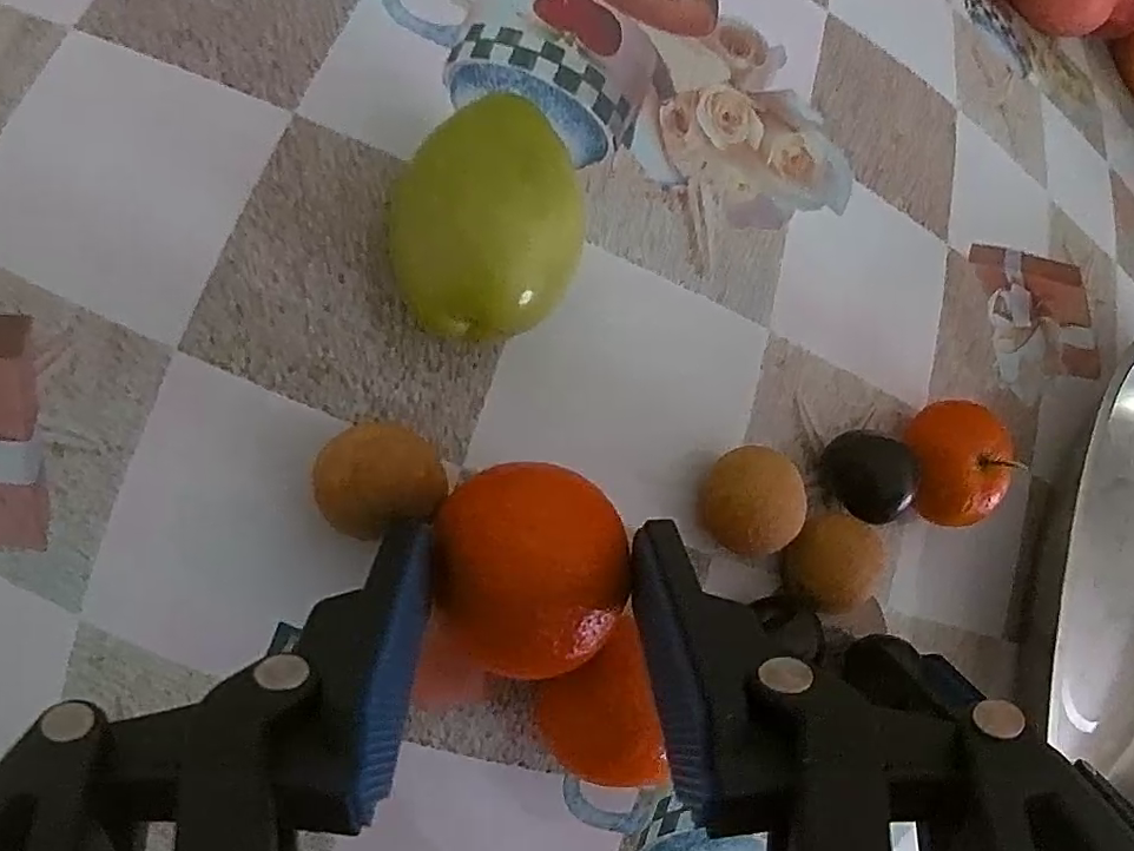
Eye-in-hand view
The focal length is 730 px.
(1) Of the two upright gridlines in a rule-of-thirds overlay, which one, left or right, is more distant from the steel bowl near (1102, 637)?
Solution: Left.
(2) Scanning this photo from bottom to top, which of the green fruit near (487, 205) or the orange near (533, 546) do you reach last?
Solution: The green fruit.
